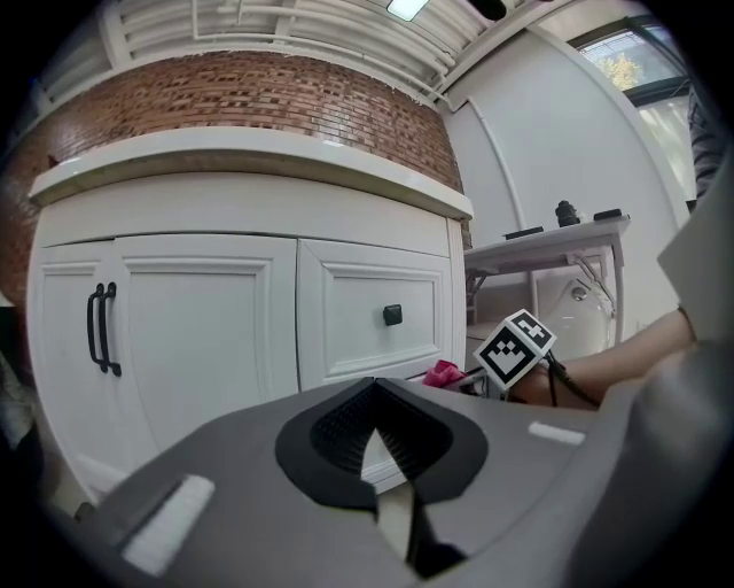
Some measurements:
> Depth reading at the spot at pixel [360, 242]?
9.9 inches
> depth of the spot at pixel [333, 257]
9.1 inches
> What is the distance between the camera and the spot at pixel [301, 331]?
8.2 inches
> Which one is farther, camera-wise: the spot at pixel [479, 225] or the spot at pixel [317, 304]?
The spot at pixel [479, 225]
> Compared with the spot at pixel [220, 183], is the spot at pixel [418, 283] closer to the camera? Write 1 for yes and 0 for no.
0
